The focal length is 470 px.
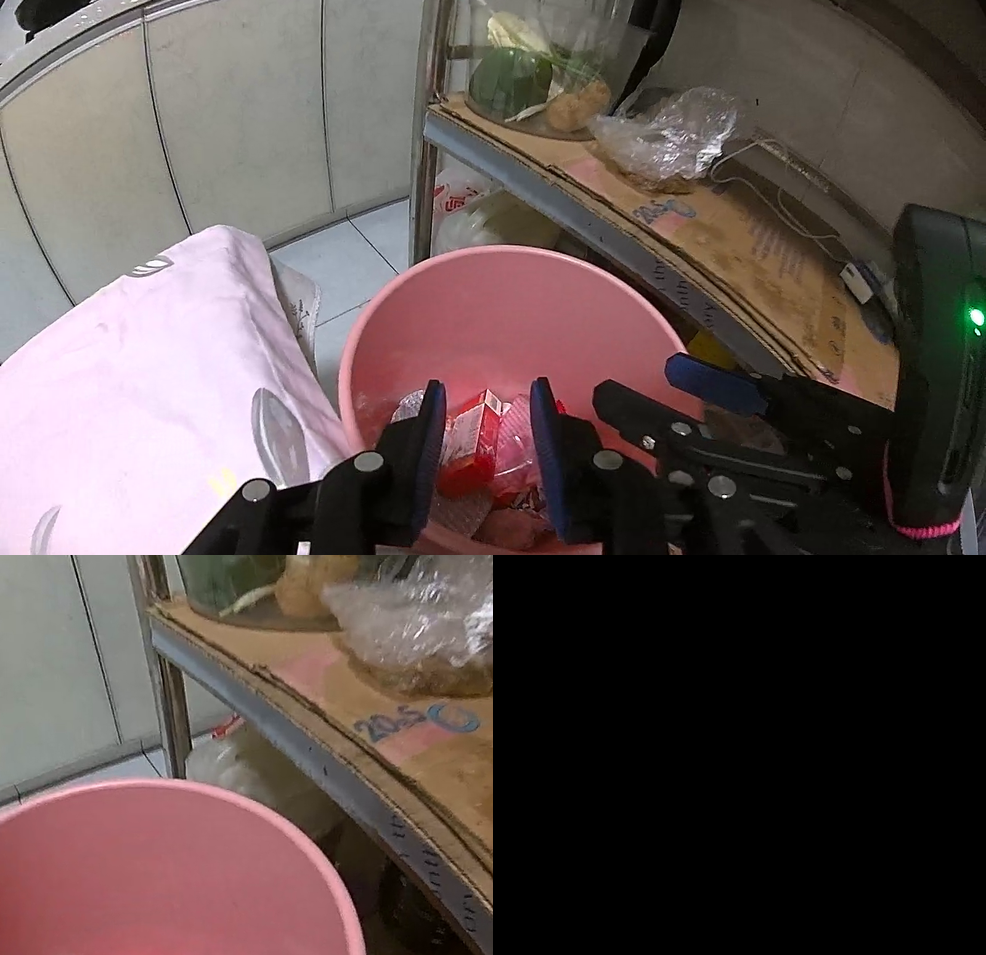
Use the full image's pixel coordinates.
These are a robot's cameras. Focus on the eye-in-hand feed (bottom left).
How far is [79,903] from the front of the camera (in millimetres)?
271

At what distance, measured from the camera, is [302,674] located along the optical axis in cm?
30.1

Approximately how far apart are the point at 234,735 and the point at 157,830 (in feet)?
0.806

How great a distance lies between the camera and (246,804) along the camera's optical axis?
0.765 ft

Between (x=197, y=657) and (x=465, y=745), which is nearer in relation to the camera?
(x=465, y=745)

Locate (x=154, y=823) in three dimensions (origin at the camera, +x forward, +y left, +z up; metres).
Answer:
(0.257, 0.052, -0.039)

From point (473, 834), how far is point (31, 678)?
90.5cm

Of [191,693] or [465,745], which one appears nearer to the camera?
[465,745]

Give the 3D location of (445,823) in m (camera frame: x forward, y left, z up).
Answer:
(0.192, -0.090, -0.025)

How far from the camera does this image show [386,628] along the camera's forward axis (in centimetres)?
25.5

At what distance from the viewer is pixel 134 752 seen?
1112 millimetres

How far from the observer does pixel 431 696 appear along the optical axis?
0.269 m

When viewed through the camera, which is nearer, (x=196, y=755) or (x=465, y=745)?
(x=465, y=745)

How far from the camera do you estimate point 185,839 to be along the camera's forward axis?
25.7 centimetres

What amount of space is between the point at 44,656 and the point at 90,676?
0.112 meters

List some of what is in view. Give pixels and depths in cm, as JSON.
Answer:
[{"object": "pink bin", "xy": [129, 879], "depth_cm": 27.4}]

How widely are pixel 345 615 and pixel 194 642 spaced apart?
5.31 inches

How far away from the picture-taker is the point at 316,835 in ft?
1.756
